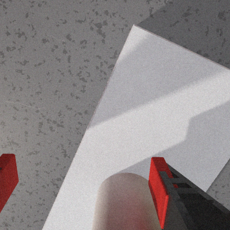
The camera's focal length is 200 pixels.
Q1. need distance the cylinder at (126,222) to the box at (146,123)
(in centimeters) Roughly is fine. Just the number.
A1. 6

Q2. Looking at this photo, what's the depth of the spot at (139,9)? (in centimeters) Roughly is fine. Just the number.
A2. 14

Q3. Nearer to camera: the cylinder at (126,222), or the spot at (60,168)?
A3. cylinder at (126,222)

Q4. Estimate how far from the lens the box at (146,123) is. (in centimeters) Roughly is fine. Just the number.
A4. 13

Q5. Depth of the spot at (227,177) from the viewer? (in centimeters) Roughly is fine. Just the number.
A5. 18

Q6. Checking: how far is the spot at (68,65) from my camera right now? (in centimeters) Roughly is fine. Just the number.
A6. 15

